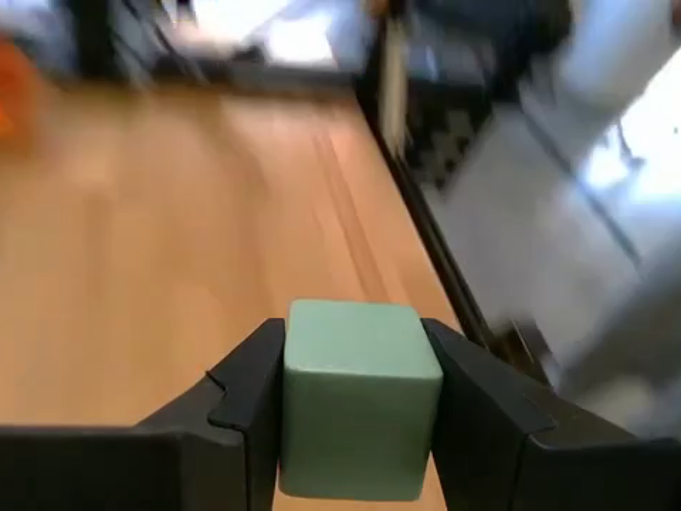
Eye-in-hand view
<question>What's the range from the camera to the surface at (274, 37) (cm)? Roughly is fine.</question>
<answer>That's 69 centimeters.</answer>
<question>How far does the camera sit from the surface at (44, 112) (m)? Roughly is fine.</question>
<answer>0.49 meters, roughly.</answer>
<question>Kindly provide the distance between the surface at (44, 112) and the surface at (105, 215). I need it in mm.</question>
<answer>Somewhere around 170 millimeters.</answer>
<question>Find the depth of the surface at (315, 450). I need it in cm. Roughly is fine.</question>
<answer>Somewhere near 8 centimeters.</answer>
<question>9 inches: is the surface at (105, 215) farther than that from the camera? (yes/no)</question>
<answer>yes</answer>
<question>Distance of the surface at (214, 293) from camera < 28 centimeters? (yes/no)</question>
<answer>no</answer>
